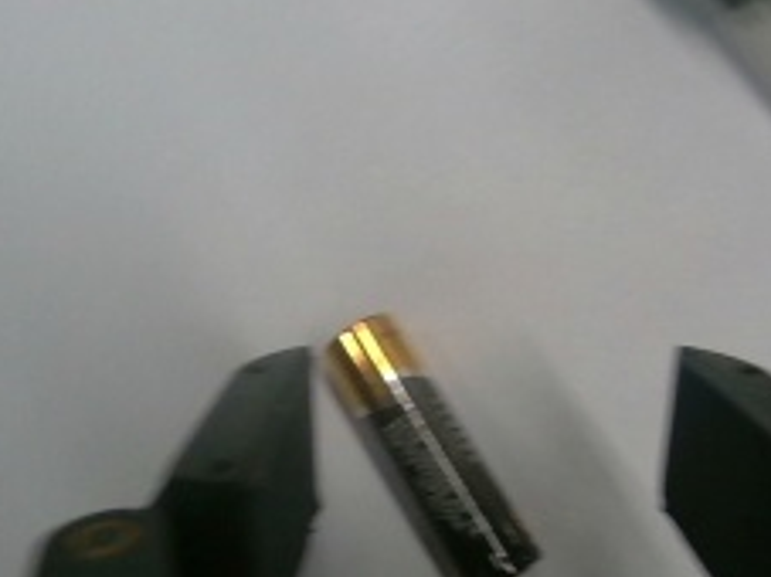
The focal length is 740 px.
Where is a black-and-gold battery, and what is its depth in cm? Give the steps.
Location: (480, 548)
Edge pixels: (388, 479), (463, 432)
Size in the image = √((463 - 388)² + (479 - 432)²) = 89 px
Physical size ≈ 1.5 cm
Depth = focal length · physical size / size in the image = 740 · 1.5 / 89 = 12.5 cm
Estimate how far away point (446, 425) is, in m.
0.121
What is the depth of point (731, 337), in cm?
13.3
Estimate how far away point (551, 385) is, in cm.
13.3
